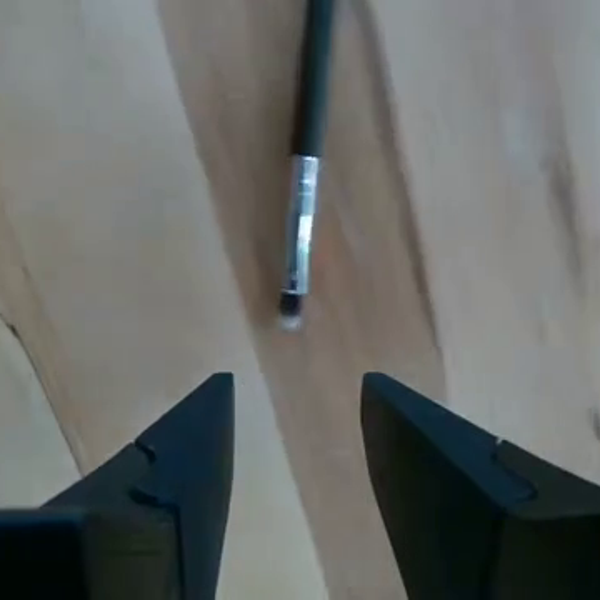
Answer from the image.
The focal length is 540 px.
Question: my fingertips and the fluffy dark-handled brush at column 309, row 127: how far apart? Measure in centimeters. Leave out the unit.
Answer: 5.8

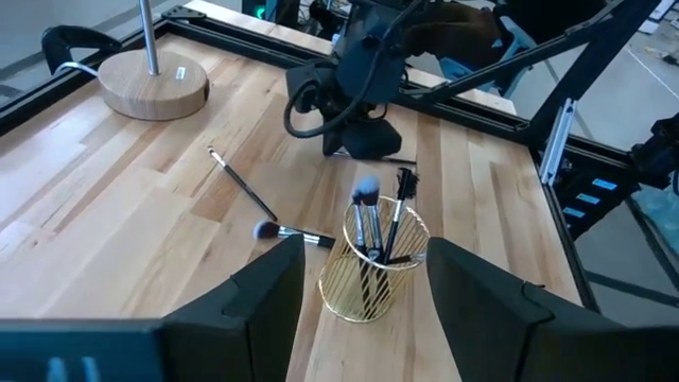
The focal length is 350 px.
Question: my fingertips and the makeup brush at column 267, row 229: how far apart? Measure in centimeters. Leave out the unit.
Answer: 28.6

